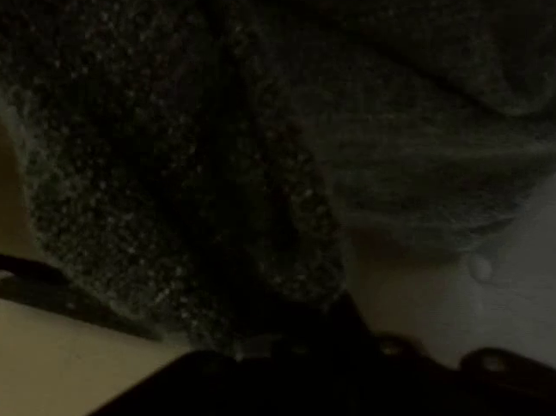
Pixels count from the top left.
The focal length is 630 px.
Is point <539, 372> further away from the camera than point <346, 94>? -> No.
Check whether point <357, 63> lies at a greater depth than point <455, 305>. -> No.
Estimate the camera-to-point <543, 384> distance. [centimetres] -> 12.0 cm.
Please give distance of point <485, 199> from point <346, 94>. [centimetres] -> 14.5 cm.
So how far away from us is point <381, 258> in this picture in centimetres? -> 53.9 cm.
